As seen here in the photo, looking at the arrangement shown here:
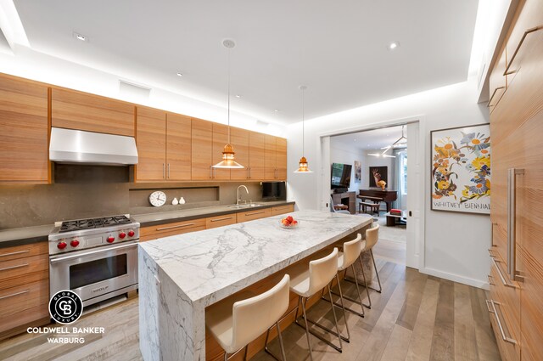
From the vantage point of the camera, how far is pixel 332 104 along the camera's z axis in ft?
11.6

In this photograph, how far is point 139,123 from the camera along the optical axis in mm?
2639

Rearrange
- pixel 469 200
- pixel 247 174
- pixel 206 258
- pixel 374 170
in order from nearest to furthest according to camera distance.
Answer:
1. pixel 206 258
2. pixel 469 200
3. pixel 247 174
4. pixel 374 170

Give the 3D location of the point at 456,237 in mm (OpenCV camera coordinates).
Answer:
(2537, 782, 2721)

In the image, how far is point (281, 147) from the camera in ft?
15.4

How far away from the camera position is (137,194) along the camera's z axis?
2936 millimetres

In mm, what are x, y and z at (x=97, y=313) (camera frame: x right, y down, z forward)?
(-1853, 1407, 2104)

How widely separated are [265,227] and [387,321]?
151 centimetres

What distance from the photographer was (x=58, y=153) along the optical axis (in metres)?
2.00

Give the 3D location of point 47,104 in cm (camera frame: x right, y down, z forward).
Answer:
(-231, -78, 203)

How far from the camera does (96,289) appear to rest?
2119 millimetres

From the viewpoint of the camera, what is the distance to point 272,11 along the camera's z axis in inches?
61.1

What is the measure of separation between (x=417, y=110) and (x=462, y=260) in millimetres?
2204

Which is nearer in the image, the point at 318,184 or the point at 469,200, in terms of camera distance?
the point at 469,200

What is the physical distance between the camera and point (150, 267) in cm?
135

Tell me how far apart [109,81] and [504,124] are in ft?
12.9

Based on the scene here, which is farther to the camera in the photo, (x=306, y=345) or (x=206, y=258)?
(x=306, y=345)

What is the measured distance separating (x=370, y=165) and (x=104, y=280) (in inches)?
371

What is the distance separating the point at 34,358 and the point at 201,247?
1617 millimetres

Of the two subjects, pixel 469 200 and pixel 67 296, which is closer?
pixel 67 296

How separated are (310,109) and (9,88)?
3.76 m

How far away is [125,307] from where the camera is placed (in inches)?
87.0

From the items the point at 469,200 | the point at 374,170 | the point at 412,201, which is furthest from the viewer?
the point at 374,170
